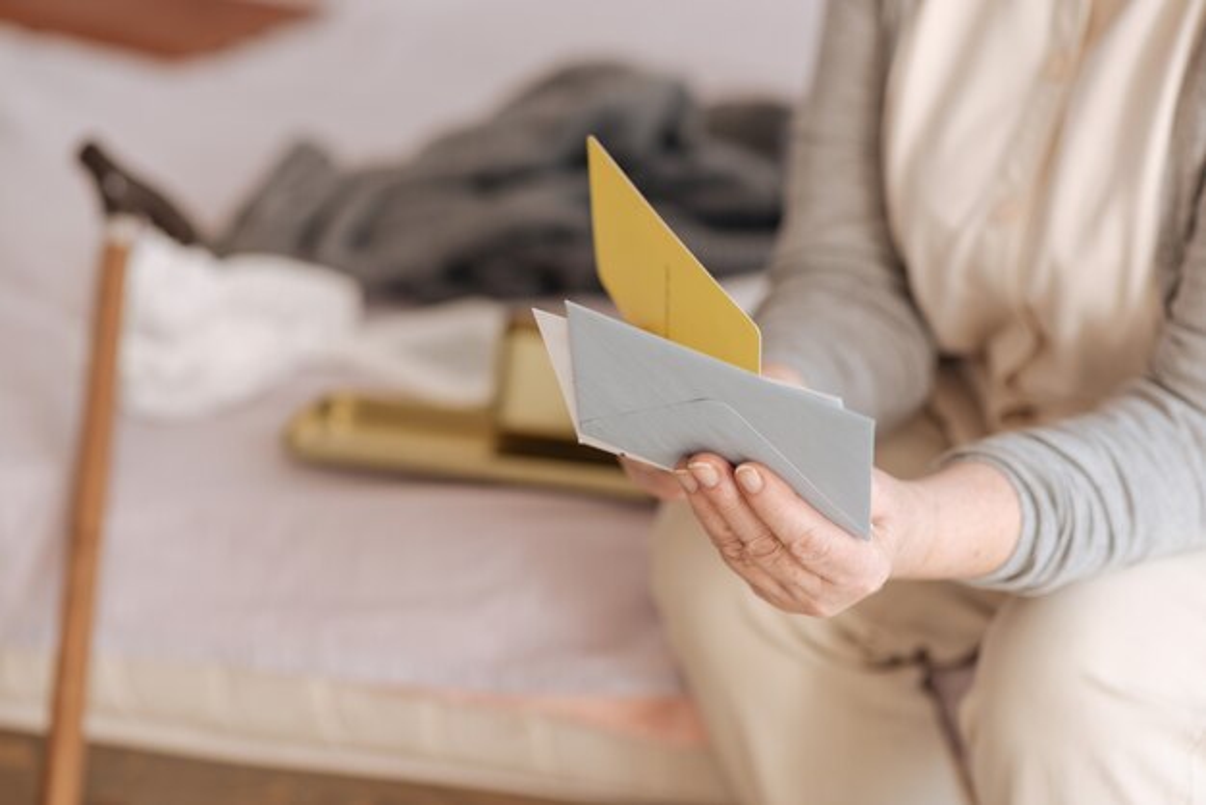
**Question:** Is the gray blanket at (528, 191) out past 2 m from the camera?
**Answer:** Yes

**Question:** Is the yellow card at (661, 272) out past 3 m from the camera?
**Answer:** No

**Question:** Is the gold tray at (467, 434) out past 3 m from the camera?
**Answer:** No

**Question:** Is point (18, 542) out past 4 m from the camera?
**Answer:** No

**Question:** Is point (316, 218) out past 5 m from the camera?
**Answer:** No

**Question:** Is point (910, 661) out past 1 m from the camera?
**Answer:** Yes

